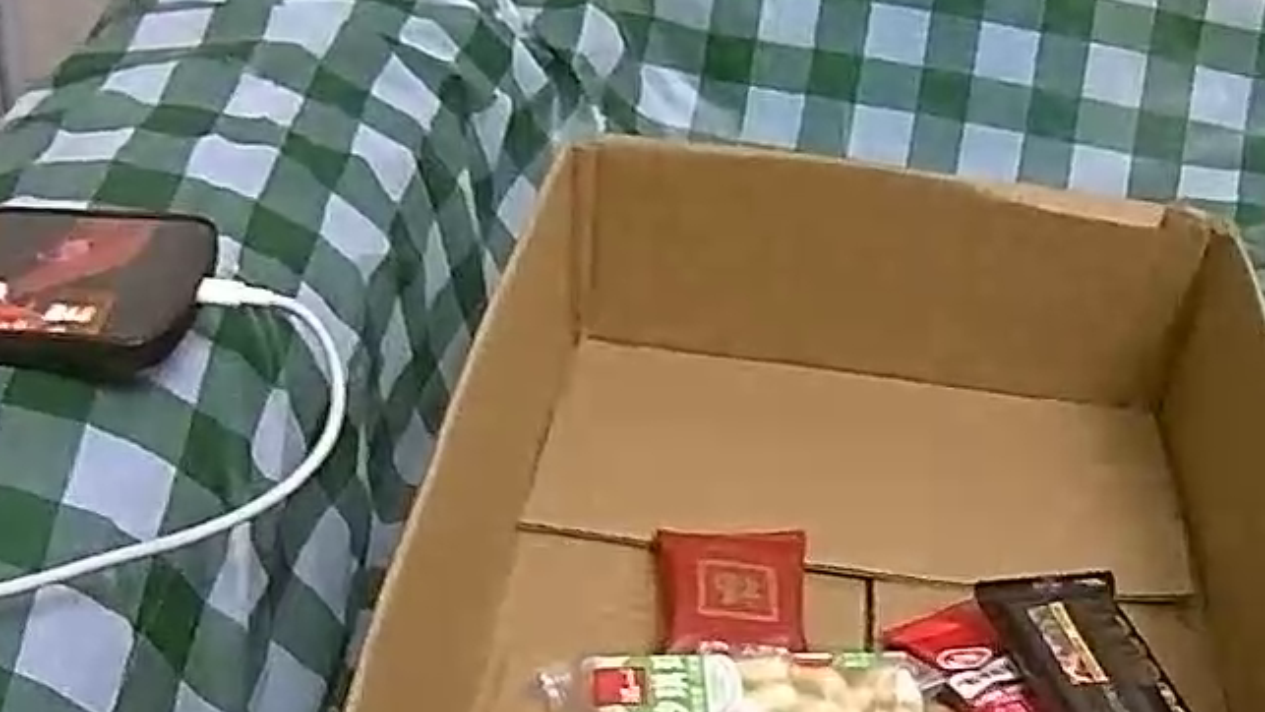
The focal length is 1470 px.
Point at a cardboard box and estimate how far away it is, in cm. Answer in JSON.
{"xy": [959, 382], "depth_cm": 64.4}
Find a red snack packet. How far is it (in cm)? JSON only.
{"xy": [728, 587], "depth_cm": 52.7}
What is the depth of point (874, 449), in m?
0.607
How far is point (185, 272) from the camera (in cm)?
42.6
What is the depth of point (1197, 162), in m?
0.758
